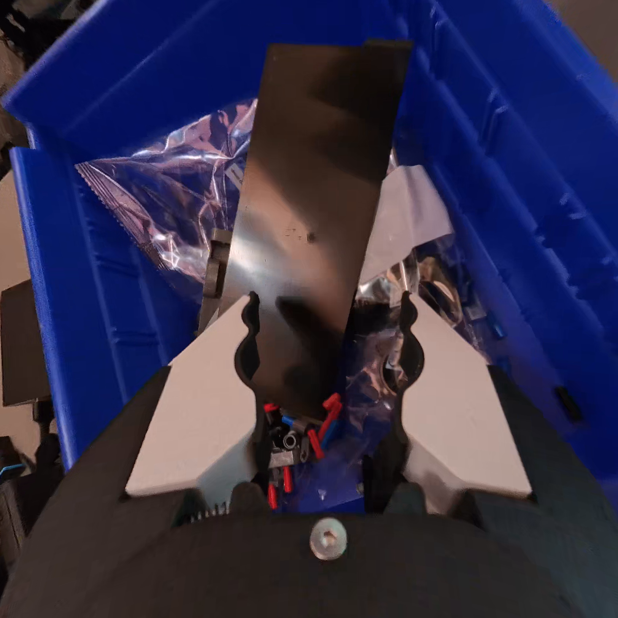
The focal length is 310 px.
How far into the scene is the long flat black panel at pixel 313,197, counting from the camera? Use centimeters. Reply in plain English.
The distance from the camera to the long flat black panel at pixel 313,197 is 16.2 cm.

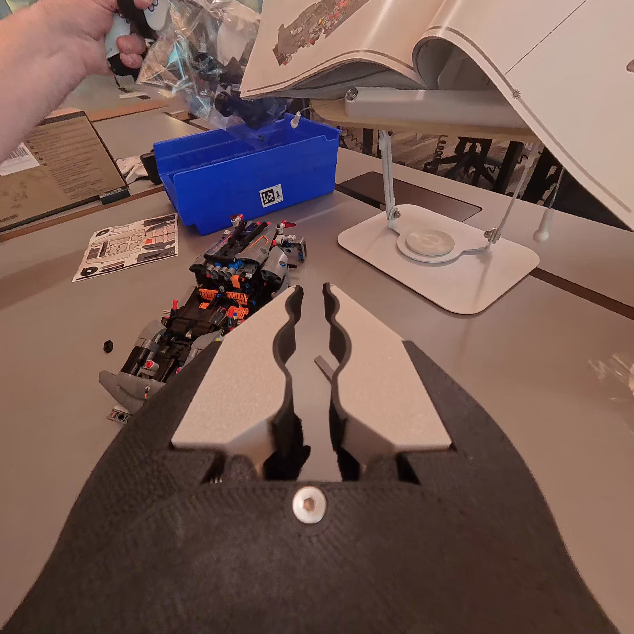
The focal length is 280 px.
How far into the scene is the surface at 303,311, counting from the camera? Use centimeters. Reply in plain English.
The distance from the camera to the surface at 303,311 is 32.4 cm.

